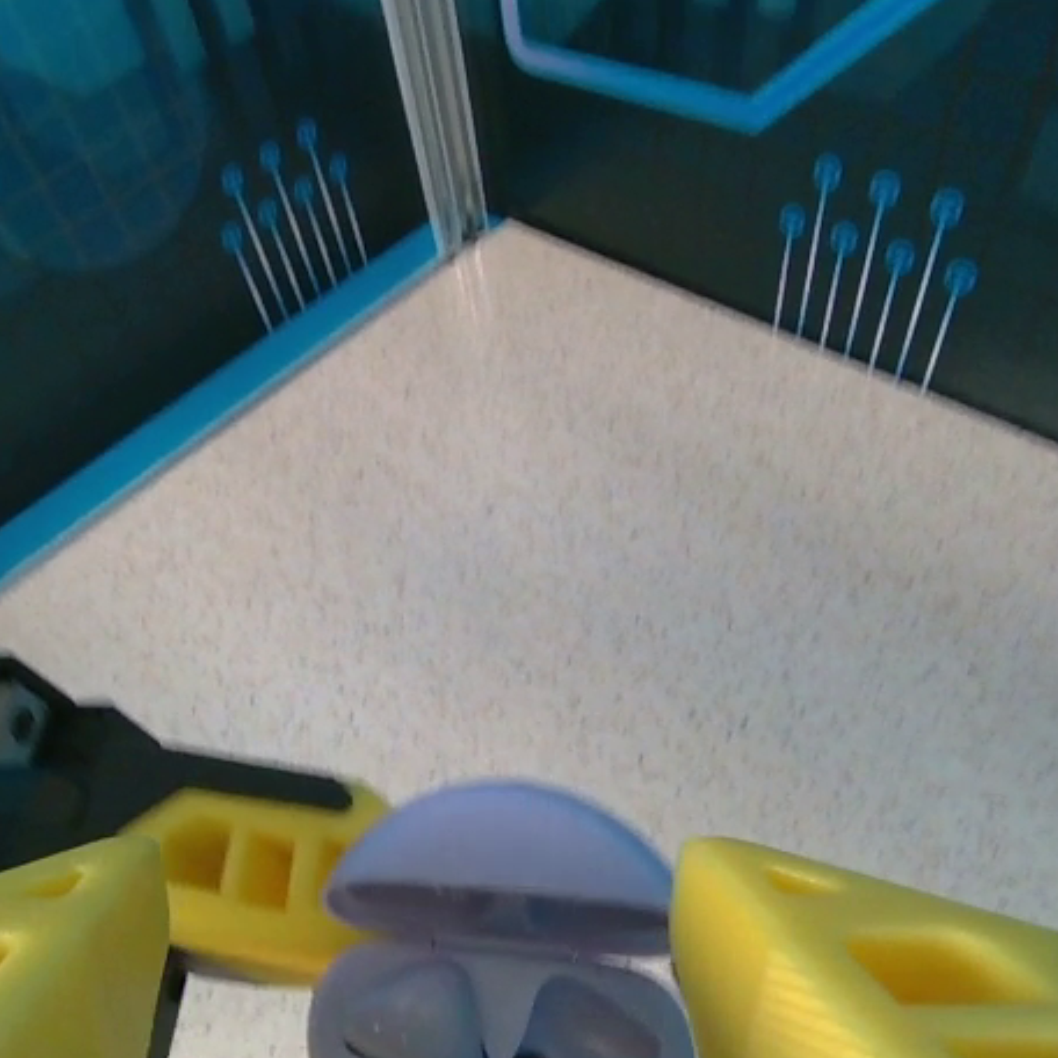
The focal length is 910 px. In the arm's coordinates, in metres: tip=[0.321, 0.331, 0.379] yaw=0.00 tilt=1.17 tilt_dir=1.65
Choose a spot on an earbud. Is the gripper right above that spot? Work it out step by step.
Earbud: at (414, 1024)
Where the gripper would land: (460, 961)
Error right in the picture: about -0.007 m
Error up in the picture: about -0.006 m
Picture right, in the arm's axes = (cos(yaw), sin(yaw)) = (cos(0.00), sin(0.00)) = (1.000, 0.000)
Picture up, in the arm's axes = (-sin(yaw), cos(yaw)) = (0.000, 1.000)
Move = error right * picture right + error up * picture up = -0.007 * (1.000, 0.000) + (-0.006) * (0.000, 1.000) = (-0.007, -0.006) m
New position = tip + move = (0.321, 0.331) + (-0.007, -0.006) = (0.314, 0.325) m
Distance to move = sqrt((-0.007)^2 + (-0.006)^2) = 0.009 m
Lined up (within 0.02 m)? 0.009 < 0.02, so yes
